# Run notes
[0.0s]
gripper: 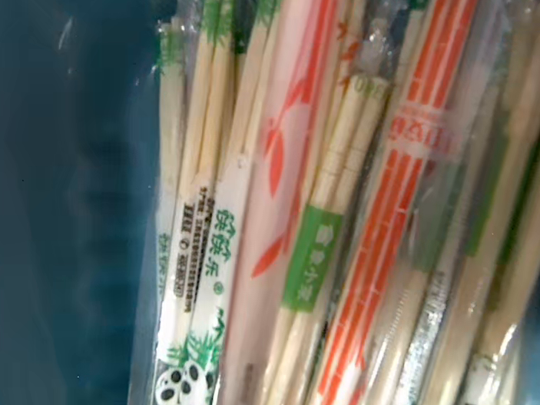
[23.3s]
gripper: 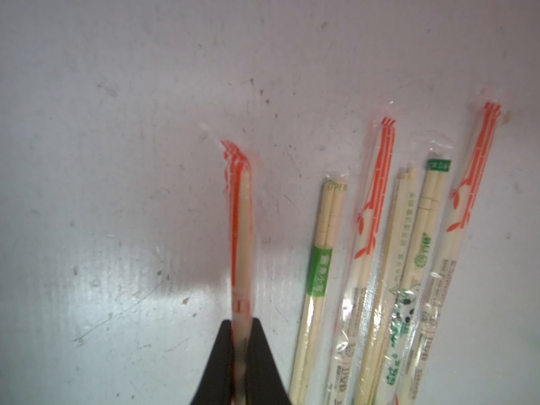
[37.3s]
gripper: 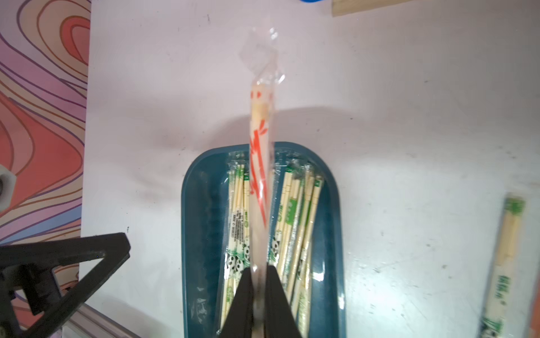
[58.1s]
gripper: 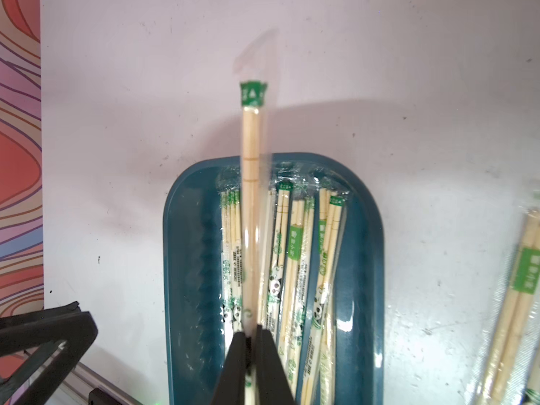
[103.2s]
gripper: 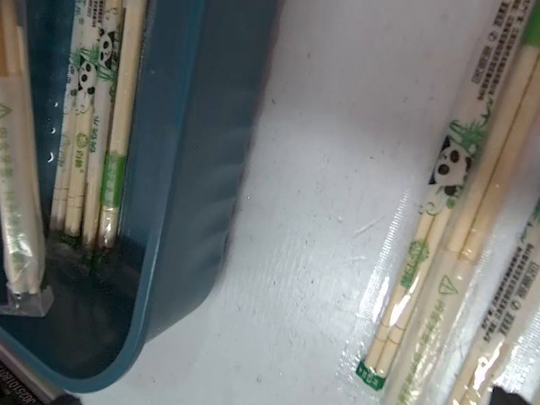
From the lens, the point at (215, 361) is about 24.4 cm away.
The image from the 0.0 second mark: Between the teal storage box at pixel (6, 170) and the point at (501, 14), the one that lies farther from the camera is the teal storage box at pixel (6, 170).
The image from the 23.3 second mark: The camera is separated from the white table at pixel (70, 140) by 8.3 cm.
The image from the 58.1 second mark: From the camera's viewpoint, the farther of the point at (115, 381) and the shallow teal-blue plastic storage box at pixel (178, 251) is the point at (115, 381).
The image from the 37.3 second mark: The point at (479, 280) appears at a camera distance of 16.6 cm.
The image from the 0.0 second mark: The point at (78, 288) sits 16.5 cm from the camera.
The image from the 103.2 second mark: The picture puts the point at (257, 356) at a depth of 23.0 cm.
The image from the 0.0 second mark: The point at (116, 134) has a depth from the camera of 17.3 cm.
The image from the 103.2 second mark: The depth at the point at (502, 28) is 15.1 cm.
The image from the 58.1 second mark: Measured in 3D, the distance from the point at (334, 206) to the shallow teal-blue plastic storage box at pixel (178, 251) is 14.0 cm.
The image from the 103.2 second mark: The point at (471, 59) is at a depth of 16.0 cm.
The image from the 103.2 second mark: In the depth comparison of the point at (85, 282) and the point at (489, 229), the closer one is the point at (489, 229).
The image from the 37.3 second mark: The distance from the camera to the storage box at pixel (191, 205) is 22.1 cm.
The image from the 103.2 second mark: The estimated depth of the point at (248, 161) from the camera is 21.9 cm.
